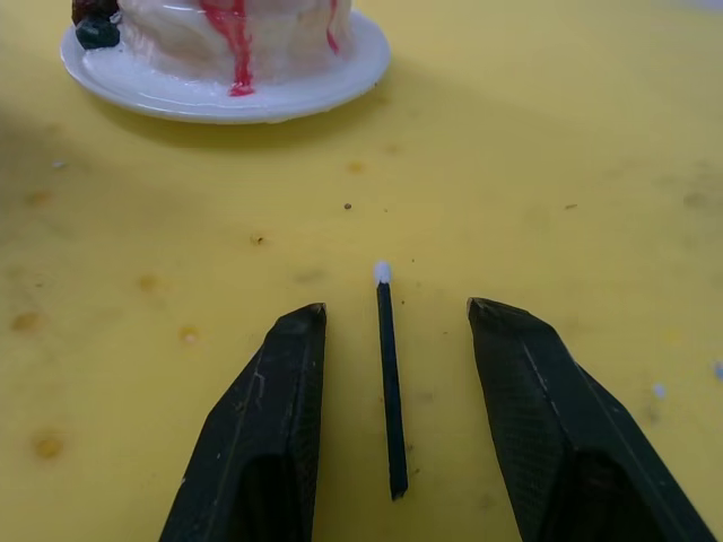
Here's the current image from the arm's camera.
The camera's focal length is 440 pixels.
For pixel (x=345, y=495) versus pixel (x=680, y=382), the deeper object is pixel (x=680, y=382).
Measured from the camera, pixel (x=359, y=81) is 168 millimeters away.
distance from the dark match @ (x=390, y=378) to pixel (x=680, y=382) is roughly 74 millimeters
The depth of the dark match @ (x=390, y=378) is 99 millimeters.
Seen from the camera, pixel (x=214, y=50) lies at a depth of 144 millimeters.
The distance from pixel (x=491, y=294) to pixel (x=345, y=495) is 64 millimeters.
The camera is separated from pixel (x=491, y=294) by 120 millimeters.
The distance between the lens and pixel (x=671, y=349) is 115 millimeters.
